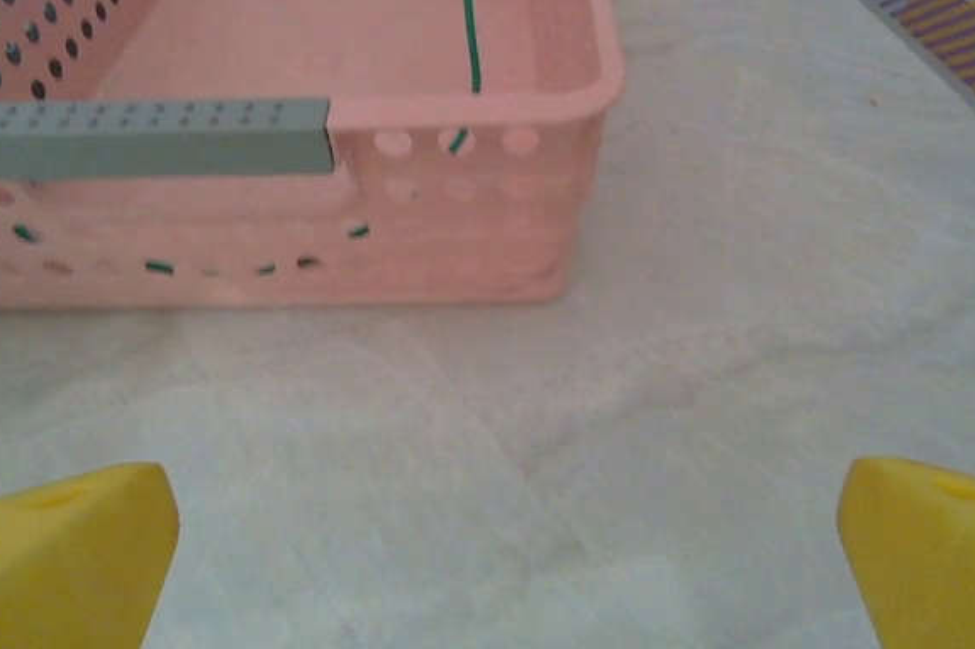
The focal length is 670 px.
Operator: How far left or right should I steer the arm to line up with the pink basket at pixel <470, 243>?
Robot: 9mm to the left.
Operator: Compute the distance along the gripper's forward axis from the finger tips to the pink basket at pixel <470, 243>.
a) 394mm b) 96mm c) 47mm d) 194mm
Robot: b
